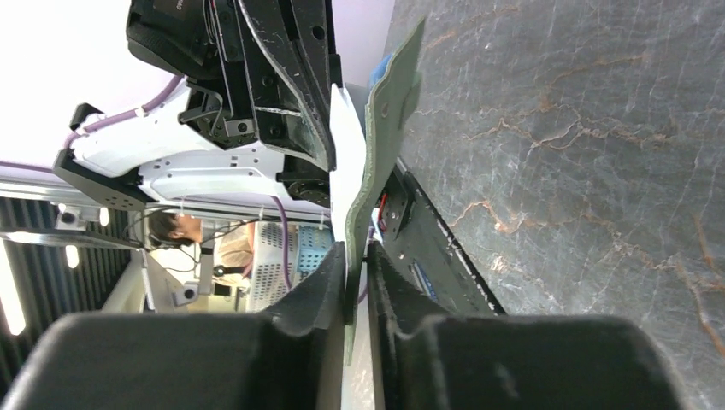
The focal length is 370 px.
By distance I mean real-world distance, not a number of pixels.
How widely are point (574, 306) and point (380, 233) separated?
0.350m

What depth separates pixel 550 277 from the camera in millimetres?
225

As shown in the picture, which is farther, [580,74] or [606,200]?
[580,74]

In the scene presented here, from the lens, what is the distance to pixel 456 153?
357mm

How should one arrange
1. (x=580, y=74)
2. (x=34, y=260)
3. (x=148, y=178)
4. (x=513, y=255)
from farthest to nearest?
1. (x=34, y=260)
2. (x=148, y=178)
3. (x=513, y=255)
4. (x=580, y=74)

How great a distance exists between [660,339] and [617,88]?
12.5 centimetres

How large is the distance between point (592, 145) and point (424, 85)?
0.283 meters

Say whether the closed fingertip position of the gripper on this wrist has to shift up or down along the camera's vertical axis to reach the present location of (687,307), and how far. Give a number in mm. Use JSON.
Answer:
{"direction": "down", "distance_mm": 25}

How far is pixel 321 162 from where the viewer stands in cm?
18.2

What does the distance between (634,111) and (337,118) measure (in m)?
0.148

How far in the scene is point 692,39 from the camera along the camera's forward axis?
16.0 centimetres

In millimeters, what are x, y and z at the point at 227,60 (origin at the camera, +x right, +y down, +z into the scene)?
(-77, -85, 213)

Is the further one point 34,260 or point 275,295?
point 34,260

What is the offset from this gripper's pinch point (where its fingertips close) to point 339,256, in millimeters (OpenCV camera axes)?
(-5, 0, -27)

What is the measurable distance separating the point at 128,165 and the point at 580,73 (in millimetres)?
464

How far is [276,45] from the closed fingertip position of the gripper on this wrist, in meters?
0.117

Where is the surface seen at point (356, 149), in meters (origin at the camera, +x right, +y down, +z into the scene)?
(-0.002, -0.024, 0.159)

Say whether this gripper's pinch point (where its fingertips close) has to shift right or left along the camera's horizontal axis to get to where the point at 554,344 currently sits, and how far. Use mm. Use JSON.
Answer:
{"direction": "right", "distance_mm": 19}

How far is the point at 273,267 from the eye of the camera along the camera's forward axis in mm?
866

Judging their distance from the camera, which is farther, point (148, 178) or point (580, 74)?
point (148, 178)

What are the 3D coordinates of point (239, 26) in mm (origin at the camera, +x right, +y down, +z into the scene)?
(-68, -101, 206)

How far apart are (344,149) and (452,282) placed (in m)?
0.215

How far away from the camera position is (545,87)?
0.246 metres

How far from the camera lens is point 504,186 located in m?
0.278

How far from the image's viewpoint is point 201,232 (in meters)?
0.868

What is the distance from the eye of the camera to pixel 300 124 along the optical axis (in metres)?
0.200

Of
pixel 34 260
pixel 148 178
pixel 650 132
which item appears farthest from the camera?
pixel 34 260
